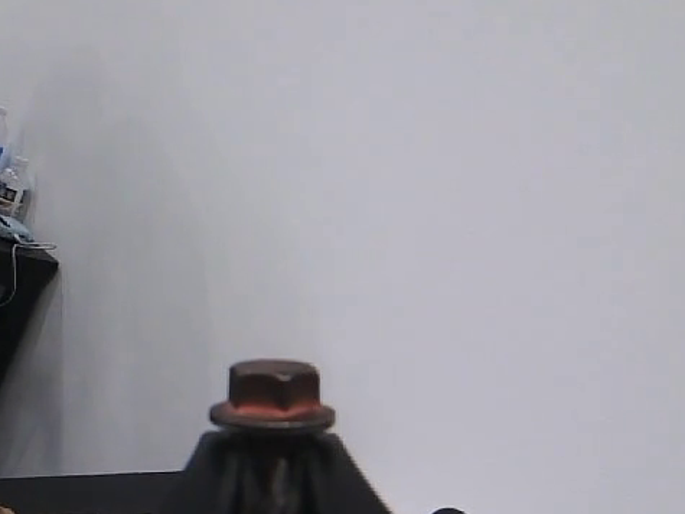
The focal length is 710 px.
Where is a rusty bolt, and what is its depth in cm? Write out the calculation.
Position in the image: (274, 396)
Opposite edges: (272, 360), (272, 429)
Size in the image = 429 - 360 = 69 px
Actual size: about 1.1 cm
Depth = focal length * actual size / size in the image = 710 * 1.1 / 69 = 11.3 cm
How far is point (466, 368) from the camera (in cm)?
80.0
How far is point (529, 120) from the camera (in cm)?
76.2
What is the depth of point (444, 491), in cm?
81.3
